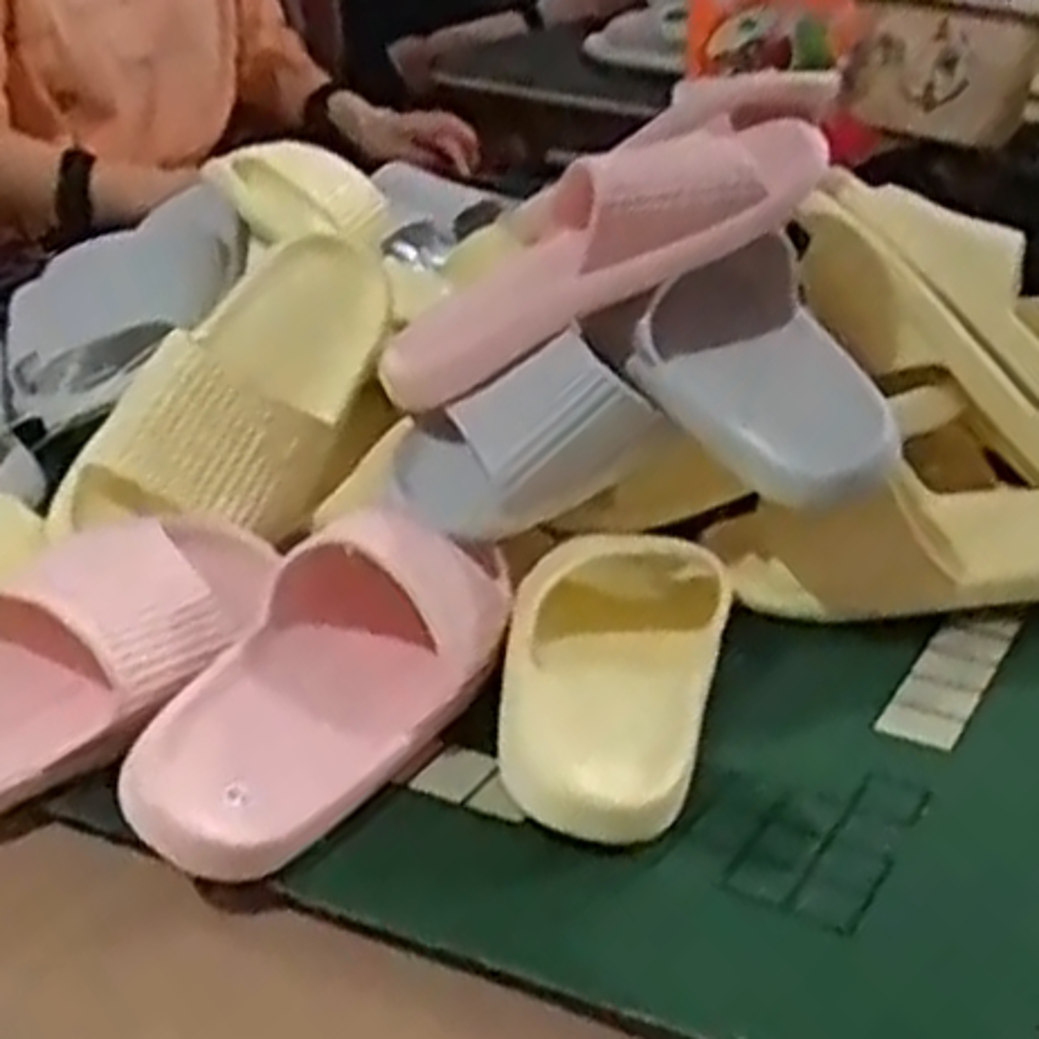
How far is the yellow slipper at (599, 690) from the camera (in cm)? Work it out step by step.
Edge pixels: (613, 534), (613, 846)
Actual size across the view ≈ 15.2 cm
Size in pixels = 846 - 534 = 312 px
Focal length ≈ 1570 px
Distance from the camera = focal length · actual size / size in pixels = 1570 · 15.2 / 312 = 76.5 cm
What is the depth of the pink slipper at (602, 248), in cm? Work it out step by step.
Edge pixels: (377, 370), (823, 137)
Actual size across the view ≈ 27.3 cm
Size in pixels = √((823 - 377)² + (370 - 137)²) = 503 px
Distance from the camera = focal length · actual size / size in pixels = 1570 · 27.3 / 503 = 85.2 cm
